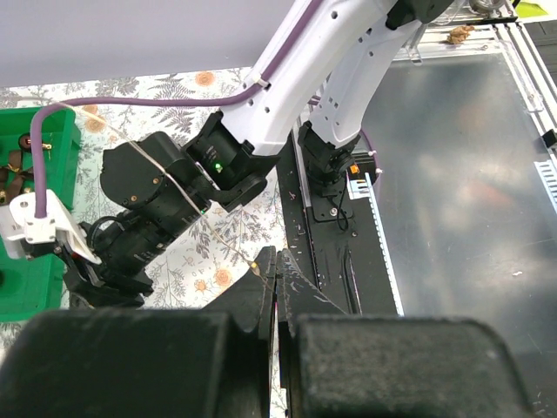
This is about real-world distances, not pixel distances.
Q: distance between the point at (x=157, y=306) and the point at (x=326, y=216)? Answer in a sentence. Going straight from the point at (x=157, y=306) to the point at (x=326, y=216) covers 32.2 centimetres.
What depth does the camera see the point at (x=97, y=42) at? Answer in a sentence. The z-distance from the camera to the point at (x=97, y=42) is 66.8 centimetres.
How much larger is the depth of the point at (x=427, y=247) than that of the point at (x=121, y=221)? Answer in a sentence. Taking the point at (x=121, y=221) as the reference, the point at (x=427, y=247) is farther away by 26.2 centimetres.
I'd like the distance from the camera to the point at (x=449, y=34). Answer in a sentence. By my estimate, the point at (x=449, y=34) is 78.5 centimetres from the camera.
The point at (x=57, y=34) is how far from the camera? Answer in a sentence. The estimated depth of the point at (x=57, y=34) from the camera is 64.2 centimetres.
Let me know the depth of the point at (x=326, y=216). Answer in a sentence. By my estimate, the point at (x=326, y=216) is 60.4 centimetres from the camera.
